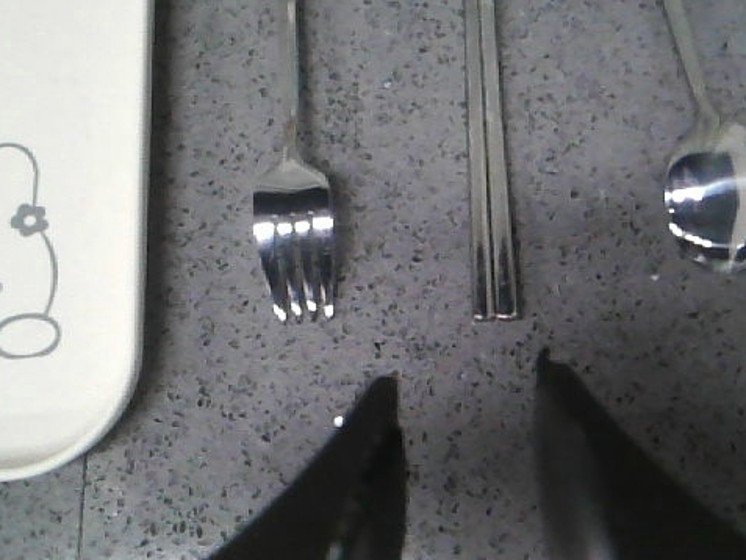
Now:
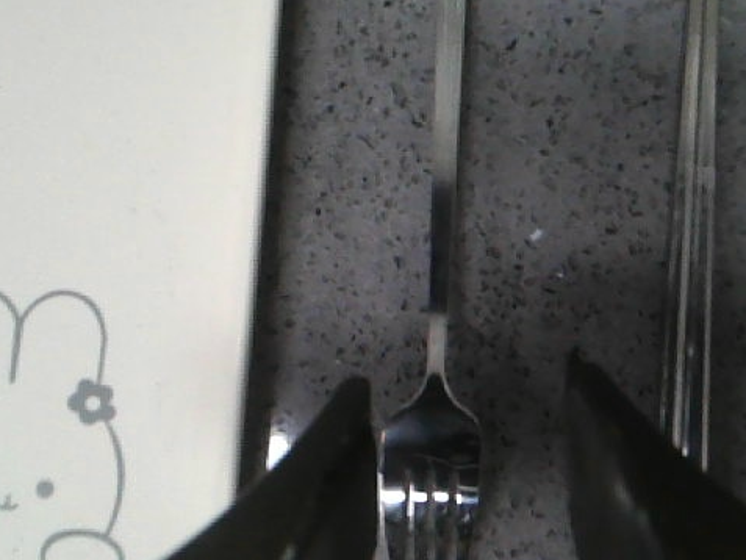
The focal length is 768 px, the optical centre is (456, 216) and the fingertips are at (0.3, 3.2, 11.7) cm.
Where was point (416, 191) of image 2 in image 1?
[272, 42]
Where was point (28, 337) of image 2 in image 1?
out of view
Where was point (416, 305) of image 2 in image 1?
[279, 121]
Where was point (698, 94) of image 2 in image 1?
out of view
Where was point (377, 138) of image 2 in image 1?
[239, 9]
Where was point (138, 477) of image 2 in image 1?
[68, 268]
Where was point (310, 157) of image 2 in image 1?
[189, 28]
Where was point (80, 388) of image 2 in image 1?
[19, 211]
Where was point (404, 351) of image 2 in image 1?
[273, 154]
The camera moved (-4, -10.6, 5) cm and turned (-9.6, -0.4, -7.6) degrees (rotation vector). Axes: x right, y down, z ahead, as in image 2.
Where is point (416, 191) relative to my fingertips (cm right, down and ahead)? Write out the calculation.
Same point in image 1: (272, 42)
Lens distortion: small
Corrected for the turn = (272, 42) rotated by (9.6, 0.4, 7.6) degrees = (302, -124)
Parallax in y = -124 − 191 = -315 px
Pixels from centre = -124 − 216 = -340 px
Depth = (focal length × move down − pixels from centre × move ahead) / parallax = (768 × (-10.6) − (-340) × 5) / (-315) = (-8140.8 − (-1700)) / (-315) = -6440.8 / (-315) = 20.4 cm
Right of the camera = (x − centre x) × depth / focal length = (416 − 456) × 20.4 / 768 = -1.1 cm
Down from the camera = (y − centre y) × depth / focal length = (191 − 216) × 20.4 / 768 = -0.7 cm
From the fingertips = (right, down, depth) − fingertips = (-1.1, -0.7, 20.4) − (0.3, 3.2, 11.7) = (-1.4, -3.9, 8.7) cm
Would the fingertips close on that exact spot? no
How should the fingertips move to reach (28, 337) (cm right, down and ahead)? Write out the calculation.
Same point in image 1: out of view, so can't triangulate
Depth by eye ≈ 19.9 cm
Right of the camera = (x − centre x) × depth / focal length = (28 − 456) × 19.9 / 768 = -11.1 cm
Down from the camera = (y − centre y) × depth / focal length = (337 − 216) × 19.9 / 768 = 3.1 cm
From the fingertips = (right, down, depth) − fingertips = (-11.1, 3.1, 19.9) − (0.3, 3.2, 11.7) = (-11.4, -0.1, 8.2) cm
Would the fingertips close on that exact spot? no
